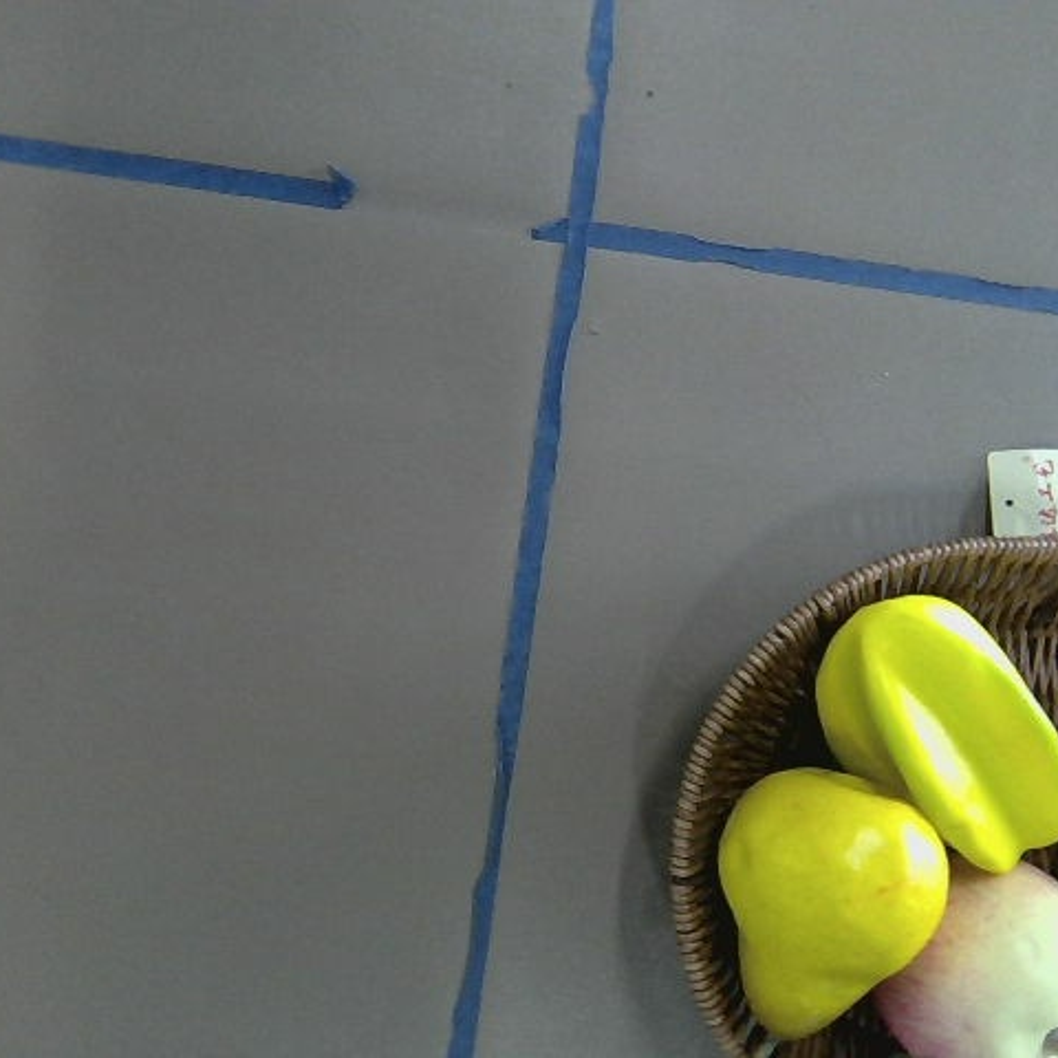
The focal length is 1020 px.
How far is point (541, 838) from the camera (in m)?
0.395
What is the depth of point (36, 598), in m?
0.383
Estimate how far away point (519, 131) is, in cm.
39.4
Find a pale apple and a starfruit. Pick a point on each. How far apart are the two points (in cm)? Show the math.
Pale apple: at (1026, 975), depth ≈ 32.7 cm
Starfruit: at (929, 710), depth ≈ 33.1 cm
Offset in the image plane ≈ 9.0 cm
Depth offset = 33.1 − 32.7 = 0.4 cm
Straight-line distance = √(offset in the image plane² + depth offset²) = √(9.0² + 0.4²) = 9.0 cm
